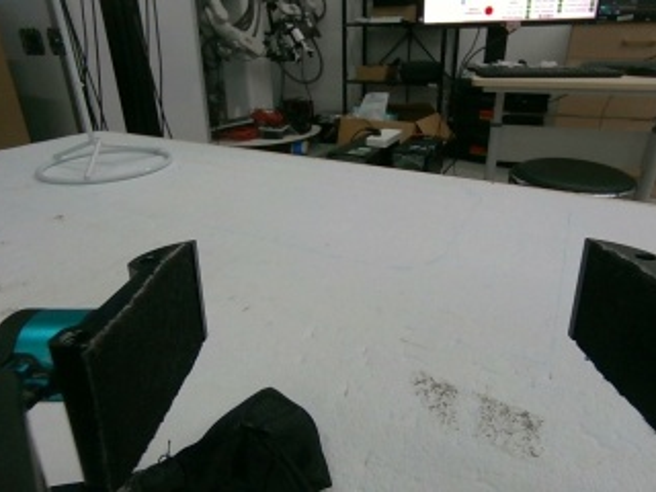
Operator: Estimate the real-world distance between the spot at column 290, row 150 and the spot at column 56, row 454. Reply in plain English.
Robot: Around 321.6 centimeters, point to point.
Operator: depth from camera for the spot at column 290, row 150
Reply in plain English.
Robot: 327.8 centimeters from the camera.
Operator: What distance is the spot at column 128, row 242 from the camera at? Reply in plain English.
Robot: It's 32.0 centimeters away.
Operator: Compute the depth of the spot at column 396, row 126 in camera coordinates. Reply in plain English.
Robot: Around 265.3 centimeters.
